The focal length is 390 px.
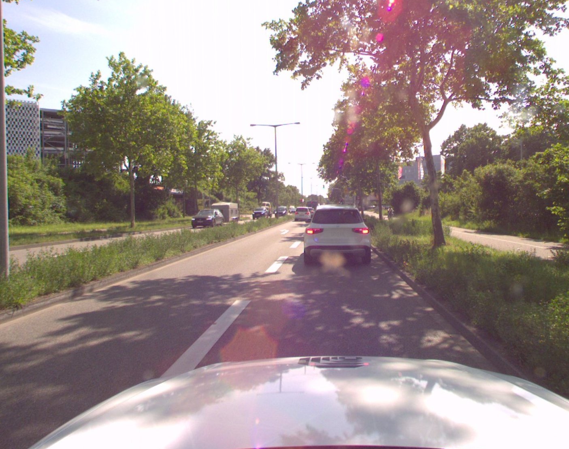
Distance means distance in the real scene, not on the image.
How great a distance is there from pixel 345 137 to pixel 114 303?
23788 millimetres

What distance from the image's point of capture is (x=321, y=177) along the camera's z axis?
70928mm

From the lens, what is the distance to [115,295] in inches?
292

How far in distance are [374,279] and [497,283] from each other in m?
3.00

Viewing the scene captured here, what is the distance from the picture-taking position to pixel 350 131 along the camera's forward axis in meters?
26.6

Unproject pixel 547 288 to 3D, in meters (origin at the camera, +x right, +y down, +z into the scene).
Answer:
(3.82, 0.92, 5.35)

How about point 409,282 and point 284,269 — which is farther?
point 284,269

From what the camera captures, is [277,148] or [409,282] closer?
[409,282]

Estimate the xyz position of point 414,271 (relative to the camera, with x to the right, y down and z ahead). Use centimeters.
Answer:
(258, 92, 755)

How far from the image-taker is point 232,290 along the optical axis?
24.7 feet

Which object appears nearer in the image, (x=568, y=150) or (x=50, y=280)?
(x=50, y=280)

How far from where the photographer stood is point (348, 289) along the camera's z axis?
734 centimetres

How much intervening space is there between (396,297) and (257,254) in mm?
7065

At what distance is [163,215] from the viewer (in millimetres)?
59312

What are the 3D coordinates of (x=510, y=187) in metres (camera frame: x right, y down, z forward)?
(12.75, -2.06, 20.81)

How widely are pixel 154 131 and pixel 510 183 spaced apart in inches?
914

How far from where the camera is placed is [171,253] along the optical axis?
12033 mm

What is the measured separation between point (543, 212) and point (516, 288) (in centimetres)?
1680

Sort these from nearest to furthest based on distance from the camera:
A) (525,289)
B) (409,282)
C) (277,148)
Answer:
(525,289) → (409,282) → (277,148)

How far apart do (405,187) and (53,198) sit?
43.7 m

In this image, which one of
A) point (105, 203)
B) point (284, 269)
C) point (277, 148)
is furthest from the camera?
point (105, 203)

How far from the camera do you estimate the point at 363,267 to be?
9.98 m

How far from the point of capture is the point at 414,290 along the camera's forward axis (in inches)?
274
